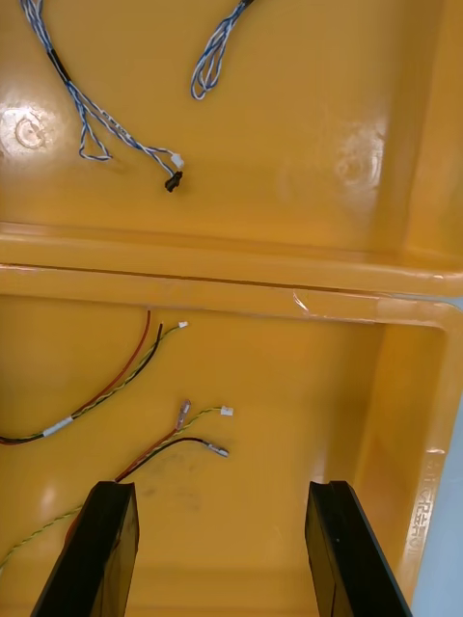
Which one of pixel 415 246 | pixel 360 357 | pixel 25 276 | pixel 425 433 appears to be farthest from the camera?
pixel 360 357

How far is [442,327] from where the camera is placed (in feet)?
0.70

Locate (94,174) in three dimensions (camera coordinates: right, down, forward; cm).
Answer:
(-8.3, -8.6, 24.4)

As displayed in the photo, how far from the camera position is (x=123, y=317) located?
10.43 inches

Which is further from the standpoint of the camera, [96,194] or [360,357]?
[360,357]

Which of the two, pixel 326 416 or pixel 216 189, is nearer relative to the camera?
pixel 216 189

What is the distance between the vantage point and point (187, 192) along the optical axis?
0.822 ft

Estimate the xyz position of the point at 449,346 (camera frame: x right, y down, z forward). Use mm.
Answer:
(129, 22, 216)

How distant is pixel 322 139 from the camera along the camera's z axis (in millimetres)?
249

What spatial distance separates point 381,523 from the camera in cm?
26.6

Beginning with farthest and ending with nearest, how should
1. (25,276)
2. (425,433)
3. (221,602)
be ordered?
(221,602) > (425,433) > (25,276)

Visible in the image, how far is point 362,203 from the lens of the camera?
260 mm

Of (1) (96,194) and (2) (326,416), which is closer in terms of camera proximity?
(1) (96,194)

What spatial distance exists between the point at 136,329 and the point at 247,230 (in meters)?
0.10

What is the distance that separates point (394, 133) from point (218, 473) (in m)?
0.28

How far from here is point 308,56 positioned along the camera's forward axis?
0.781 feet

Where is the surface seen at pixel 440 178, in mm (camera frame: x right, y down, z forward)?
(137, -82, 238)

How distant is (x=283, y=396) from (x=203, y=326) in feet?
0.27

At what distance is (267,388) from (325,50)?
0.751ft

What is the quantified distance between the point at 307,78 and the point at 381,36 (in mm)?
54

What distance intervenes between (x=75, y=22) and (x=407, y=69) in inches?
8.25

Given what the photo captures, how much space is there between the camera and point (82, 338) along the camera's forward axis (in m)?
0.27

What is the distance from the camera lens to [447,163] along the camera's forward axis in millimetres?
233
